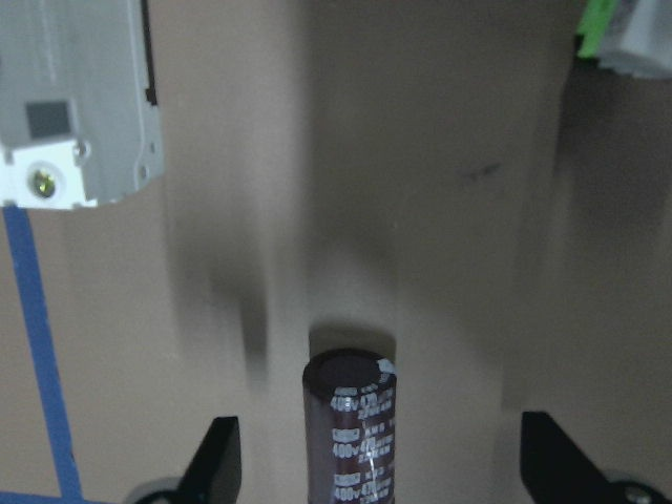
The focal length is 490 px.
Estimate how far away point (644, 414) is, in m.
0.16
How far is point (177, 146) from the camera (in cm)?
15.0
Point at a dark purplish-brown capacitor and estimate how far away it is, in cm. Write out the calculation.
Pixel: (349, 382)
Endpoints: (307, 426), (394, 426)
Size in pixels = 394 - 307 = 87 px
Real size ≈ 2.7 cm
Depth = focal length × real size / size in pixels = 490 × 2.7 / 87 = 15.2 cm
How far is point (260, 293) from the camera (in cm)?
16.3
